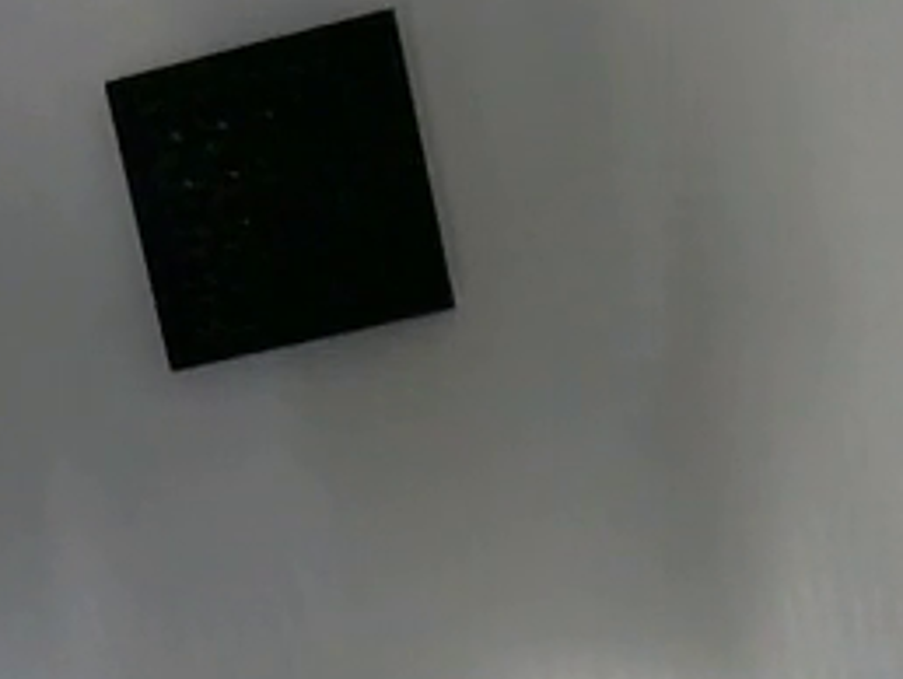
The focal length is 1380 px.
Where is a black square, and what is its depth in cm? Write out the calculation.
Position in the image: (278, 169)
Edge pixels: (249, 45), (315, 336)
Span in pixels = √((315 − 249)² + (336 − 45)²) = 298 px
Actual span ≈ 4.7 cm
Depth = focal length × actual span ÷ span in pixels = 1380 × 4.7 ÷ 298 = 21.8 cm
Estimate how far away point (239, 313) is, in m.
0.23
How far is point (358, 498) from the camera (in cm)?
23.1
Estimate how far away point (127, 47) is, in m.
0.22
